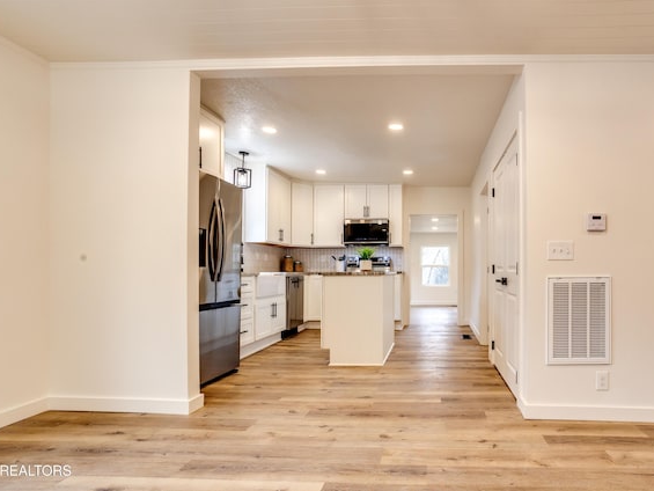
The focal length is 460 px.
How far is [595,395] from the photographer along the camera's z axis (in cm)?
291

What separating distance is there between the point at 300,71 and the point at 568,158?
1907 millimetres

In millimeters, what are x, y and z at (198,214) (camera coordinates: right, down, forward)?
(-952, -228, 3411)

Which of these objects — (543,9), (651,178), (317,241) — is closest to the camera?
(543,9)

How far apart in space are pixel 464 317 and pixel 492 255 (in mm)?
3338

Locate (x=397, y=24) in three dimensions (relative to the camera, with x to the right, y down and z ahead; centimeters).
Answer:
(41, -128, 264)

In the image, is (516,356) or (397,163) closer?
(516,356)

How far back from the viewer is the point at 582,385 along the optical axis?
2.92m

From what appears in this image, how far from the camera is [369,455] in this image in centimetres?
238

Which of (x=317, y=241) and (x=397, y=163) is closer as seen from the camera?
(x=397, y=163)

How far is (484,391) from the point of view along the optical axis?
3.62 metres

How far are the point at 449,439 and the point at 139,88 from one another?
3067 mm

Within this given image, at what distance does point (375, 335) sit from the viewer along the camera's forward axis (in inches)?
186

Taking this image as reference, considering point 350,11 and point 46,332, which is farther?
point 46,332

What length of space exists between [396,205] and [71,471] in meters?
6.24

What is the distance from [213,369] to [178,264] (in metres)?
1.21

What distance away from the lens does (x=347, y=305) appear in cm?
476

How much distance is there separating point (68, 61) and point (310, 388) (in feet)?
9.97

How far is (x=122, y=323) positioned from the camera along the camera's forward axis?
3176 millimetres

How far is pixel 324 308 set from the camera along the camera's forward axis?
15.7 ft

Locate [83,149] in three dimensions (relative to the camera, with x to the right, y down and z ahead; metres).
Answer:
(-1.71, -0.67, 3.26)

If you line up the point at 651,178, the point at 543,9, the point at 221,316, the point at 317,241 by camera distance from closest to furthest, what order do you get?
the point at 543,9 < the point at 651,178 < the point at 221,316 < the point at 317,241

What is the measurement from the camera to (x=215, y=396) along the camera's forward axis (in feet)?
11.6
